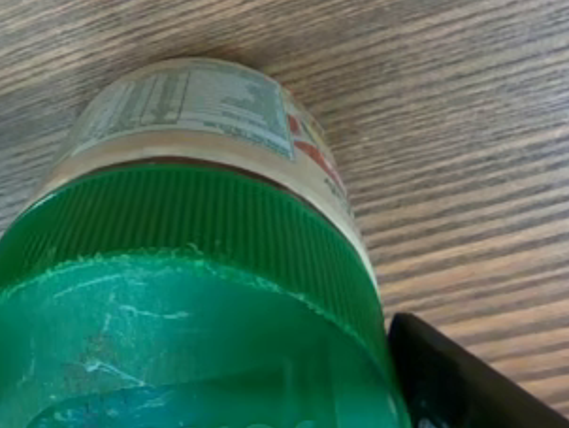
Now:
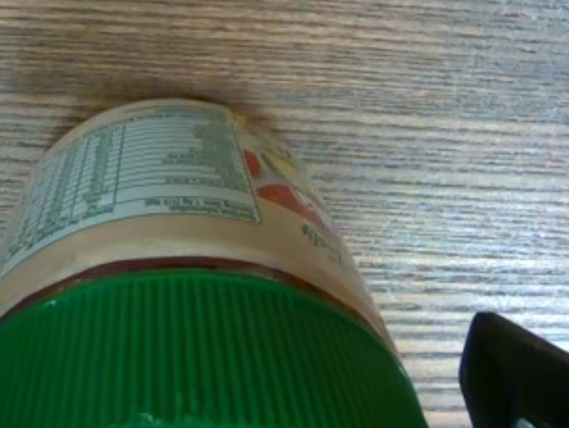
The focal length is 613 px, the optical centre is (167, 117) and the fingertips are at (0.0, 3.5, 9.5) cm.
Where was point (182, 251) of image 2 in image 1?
[231, 161]
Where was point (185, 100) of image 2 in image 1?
[239, 65]
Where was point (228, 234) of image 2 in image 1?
[268, 160]
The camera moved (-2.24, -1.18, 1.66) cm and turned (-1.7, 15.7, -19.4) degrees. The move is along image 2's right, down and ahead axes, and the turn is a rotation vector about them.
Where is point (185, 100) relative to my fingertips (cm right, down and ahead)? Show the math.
Same point in image 1: (239, 65)
Lens distortion: small
With the camera's turn undone = (239, 65) rotated by (1.7, -15.7, 19.4) degrees = (90, 45)
Disparity in x = 90 − 185 = -95 px
Pixels from centre = 90 − 167 = -77 px
Depth = (focal length × move right − pixels from centre × move ahead) ÷ disparity = (613 × (-2.24) − (-77) × 1.66) ÷ (-95) = (-1373.12 − (-127.82)) ÷ (-95) = -1245.3 ÷ (-95) = 13.1 cm
Right of the camera = (x − centre x) × depth ÷ focal length = (185 − 167) × 13.1 ÷ 613 = 0.4 cm
Down from the camera = (y − centre y) × depth ÷ focal length = (100 − 117) × 13.1 ÷ 613 = -0.4 cm
From the fingertips = (right, down, depth) − fingertips = (0.4, -0.4, 13.1) − (0.0, 3.5, 9.5) = (0.4, -3.9, 3.6) cm
Would the fingertips close on that exact spot? no
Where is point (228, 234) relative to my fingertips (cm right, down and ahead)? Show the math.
Same point in image 1: (268, 160)
Lens distortion: small
With the camera's turn undone = (268, 160) rotated by (1.7, -15.7, 19.4) degrees = (85, 145)
Disparity in x = 85 − 228 = -143 px
Pixels from centre = 85 − 167 = -82 px
Depth = (focal length × move right − pixels from centre × move ahead) ÷ disparity = (613 × (-2.24) − (-82) × 1.66) ÷ (-143) = (-1373.12 − (-136.12)) ÷ (-143) = -1237 ÷ (-143) = 8.7 cm
Right of the camera = (x − centre x) × depth ÷ focal length = (228 − 167) × 8.7 ÷ 613 = 0.9 cm
Down from the camera = (y − centre y) × depth ÷ focal length = (234 − 117) × 8.7 ÷ 613 = 1.7 cm
From the fingertips = (right, down, depth) − fingertips = (0.9, 1.7, 8.7) − (0.0, 3.5, 9.5) = (0.9, -1.8, -0.8) cm
Would the fingertips close on that exact spot? no
